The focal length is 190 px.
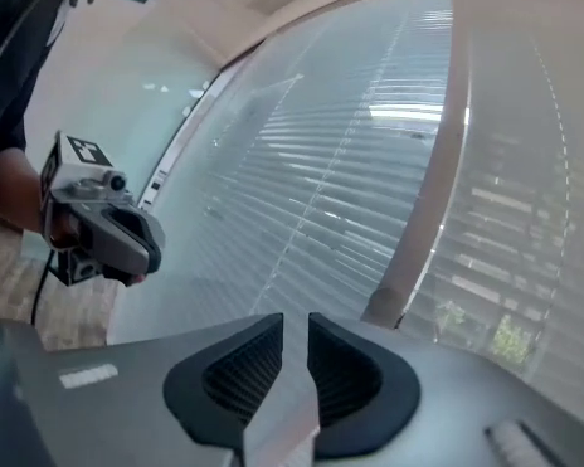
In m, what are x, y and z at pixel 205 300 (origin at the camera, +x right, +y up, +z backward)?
(-0.184, -0.144, -0.381)

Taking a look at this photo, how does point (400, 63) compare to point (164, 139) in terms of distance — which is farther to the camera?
point (164, 139)

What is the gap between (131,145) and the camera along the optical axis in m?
1.119

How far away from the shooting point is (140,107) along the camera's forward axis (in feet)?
3.385

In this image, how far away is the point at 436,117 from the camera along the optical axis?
0.193 metres

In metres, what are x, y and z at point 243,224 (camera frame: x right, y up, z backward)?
(-0.100, 0.018, -0.385)

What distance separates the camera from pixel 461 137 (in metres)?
0.164

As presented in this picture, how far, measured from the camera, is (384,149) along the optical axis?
0.239 meters

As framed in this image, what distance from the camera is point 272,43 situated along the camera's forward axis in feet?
2.278

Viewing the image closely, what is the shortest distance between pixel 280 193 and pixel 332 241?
0.497 ft

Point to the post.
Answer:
(432, 183)

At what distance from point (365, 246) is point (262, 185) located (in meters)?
0.255

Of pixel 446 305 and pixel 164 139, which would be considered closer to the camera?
pixel 446 305

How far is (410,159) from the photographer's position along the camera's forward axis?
208mm

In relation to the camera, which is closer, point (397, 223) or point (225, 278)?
point (397, 223)

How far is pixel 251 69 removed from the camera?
2.274 feet

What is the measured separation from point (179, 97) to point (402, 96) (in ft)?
5.541

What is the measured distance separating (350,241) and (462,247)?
12.5 cm
